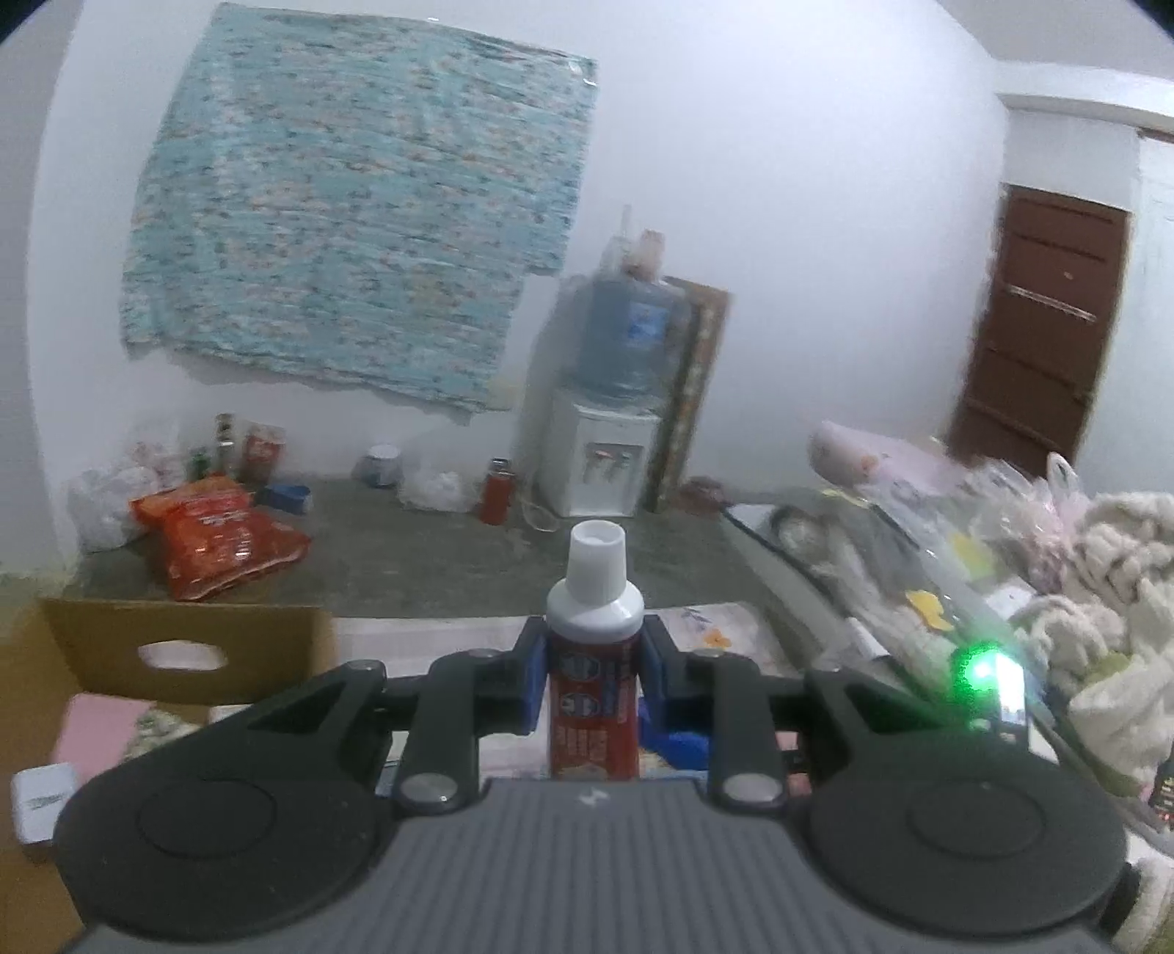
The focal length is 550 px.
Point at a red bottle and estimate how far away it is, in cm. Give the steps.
Pixel: (593, 607)
Edge pixels: (550, 650), (637, 650)
Span in pixels = 637 - 550 = 87 px
Actual span ≈ 2.0 cm
Depth = focal length * actual span / span in pixels = 550 * 2.0 / 87 = 12.6 cm
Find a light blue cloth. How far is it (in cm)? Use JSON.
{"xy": [352, 190], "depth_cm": 125.5}
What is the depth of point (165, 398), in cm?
127.4
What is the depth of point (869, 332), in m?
2.05
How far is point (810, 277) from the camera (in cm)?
184.6
